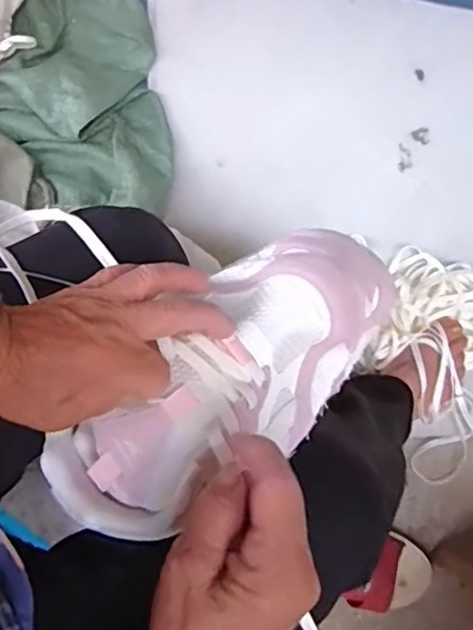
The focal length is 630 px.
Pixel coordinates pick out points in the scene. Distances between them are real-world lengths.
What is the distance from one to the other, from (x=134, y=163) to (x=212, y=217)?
0.136 m

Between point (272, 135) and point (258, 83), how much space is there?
0.078 m

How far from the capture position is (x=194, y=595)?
279mm

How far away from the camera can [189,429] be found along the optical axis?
368 mm

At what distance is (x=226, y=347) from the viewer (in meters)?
0.376

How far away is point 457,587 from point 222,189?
0.574 metres

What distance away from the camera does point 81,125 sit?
0.800 m

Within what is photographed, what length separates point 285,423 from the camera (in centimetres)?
39.6

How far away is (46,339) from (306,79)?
0.687 m

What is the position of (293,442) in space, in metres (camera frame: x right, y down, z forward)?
(0.035, 0.078, 0.413)

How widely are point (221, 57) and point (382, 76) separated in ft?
0.760

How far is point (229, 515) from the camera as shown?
0.300m

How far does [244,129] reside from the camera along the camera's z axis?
875 millimetres

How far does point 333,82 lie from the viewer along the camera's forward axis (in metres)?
0.873

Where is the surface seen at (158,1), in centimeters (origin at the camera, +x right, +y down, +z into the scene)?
(-11.5, -45.8, 86.4)

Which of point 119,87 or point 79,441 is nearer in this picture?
point 79,441

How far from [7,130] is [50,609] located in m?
0.613

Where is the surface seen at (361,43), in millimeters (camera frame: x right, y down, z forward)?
(178, -393, 875)

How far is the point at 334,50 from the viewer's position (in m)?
0.871
